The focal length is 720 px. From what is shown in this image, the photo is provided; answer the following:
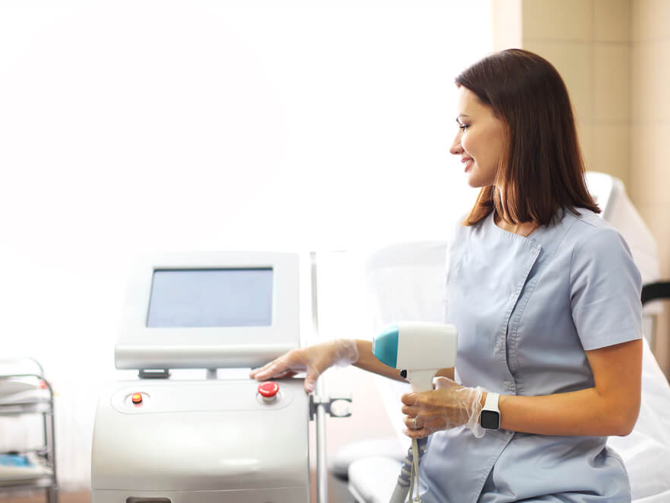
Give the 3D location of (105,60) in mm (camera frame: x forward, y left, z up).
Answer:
(2359, 752, 625)

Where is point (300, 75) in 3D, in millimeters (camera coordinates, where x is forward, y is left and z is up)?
(2425, 116, 596)

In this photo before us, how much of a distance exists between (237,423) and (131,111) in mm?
1480

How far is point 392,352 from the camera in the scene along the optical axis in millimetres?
1046

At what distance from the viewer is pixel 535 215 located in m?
1.17

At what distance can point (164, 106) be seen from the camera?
7.84 ft

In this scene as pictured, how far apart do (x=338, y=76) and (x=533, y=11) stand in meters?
0.72

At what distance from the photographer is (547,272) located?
1136mm

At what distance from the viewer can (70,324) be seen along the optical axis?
2402 mm

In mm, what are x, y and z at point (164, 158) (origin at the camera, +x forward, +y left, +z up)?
(2398, 569, 310)

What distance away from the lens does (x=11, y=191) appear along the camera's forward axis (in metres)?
2.35

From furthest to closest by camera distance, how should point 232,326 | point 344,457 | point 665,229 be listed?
point 665,229 → point 344,457 → point 232,326

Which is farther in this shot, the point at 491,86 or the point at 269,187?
the point at 269,187

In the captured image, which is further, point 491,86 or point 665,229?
point 665,229

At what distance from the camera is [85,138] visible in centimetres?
236

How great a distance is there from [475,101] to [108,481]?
2.85ft

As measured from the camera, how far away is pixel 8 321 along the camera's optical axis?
2.38 m

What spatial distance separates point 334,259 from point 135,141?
0.77 meters

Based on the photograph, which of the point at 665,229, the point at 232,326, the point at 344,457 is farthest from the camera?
the point at 665,229

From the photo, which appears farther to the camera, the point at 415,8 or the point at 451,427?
the point at 415,8

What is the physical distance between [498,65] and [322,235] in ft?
4.48

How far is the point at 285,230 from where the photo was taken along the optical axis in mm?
2459

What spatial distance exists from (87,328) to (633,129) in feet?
6.85
